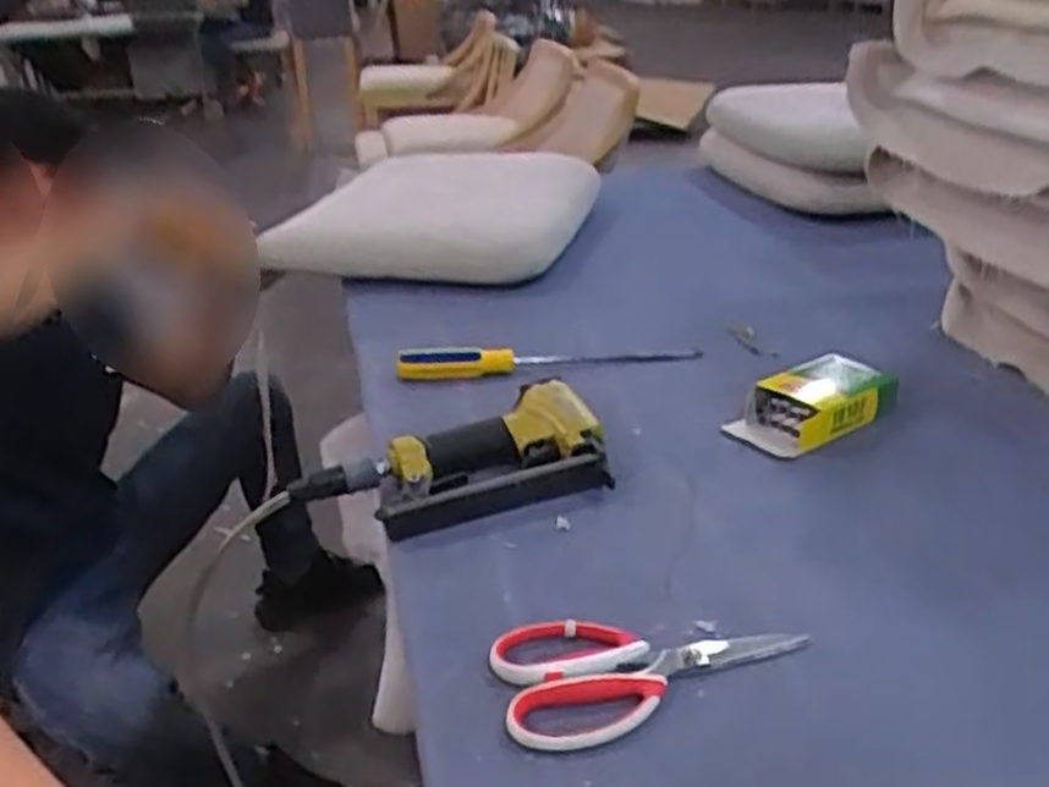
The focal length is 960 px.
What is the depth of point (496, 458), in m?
0.749
